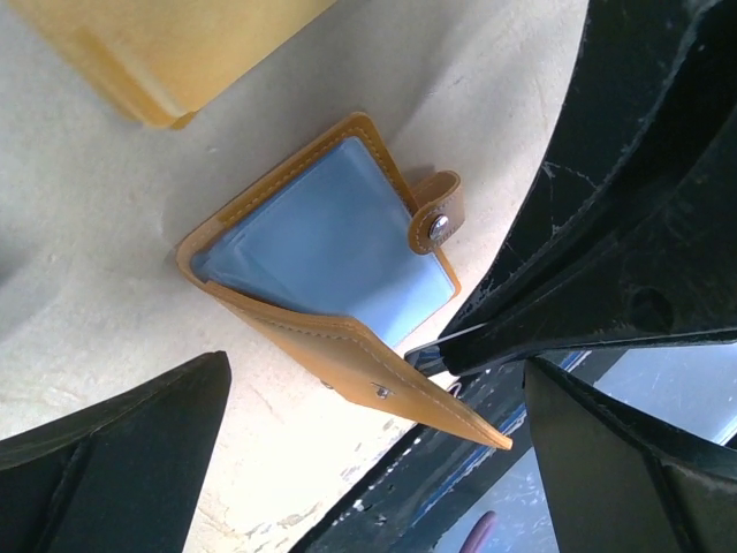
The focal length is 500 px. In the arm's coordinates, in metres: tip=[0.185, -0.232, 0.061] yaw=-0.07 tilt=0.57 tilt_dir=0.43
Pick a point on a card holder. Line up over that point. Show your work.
Card holder: at (314, 256)
Spot straight below the gripper: (372, 362)
Offset right in the image ≈ 0.001 m
Offset up in the image ≈ 0.012 m
Image right, in the arm's axes = (cos(yaw), sin(yaw)) = (cos(-0.07), sin(-0.07)) = (0.998, -0.070)
Image up, in the arm's axes = (-sin(yaw), cos(yaw)) = (0.070, 0.998)
Move = offset right × image right + offset up × image up = 0.001 × (0.998, -0.070) + 0.012 × (0.070, 0.998) = (0.002, 0.012) m
Goal = tip + move = (0.185, -0.232) + (0.002, 0.012) = (0.187, -0.220) m
Length of the move = √(0.002² + 0.012²) = 0.012 m
Lined up before moving (within 0.02 m)? 0.012 < 0.02, so yes
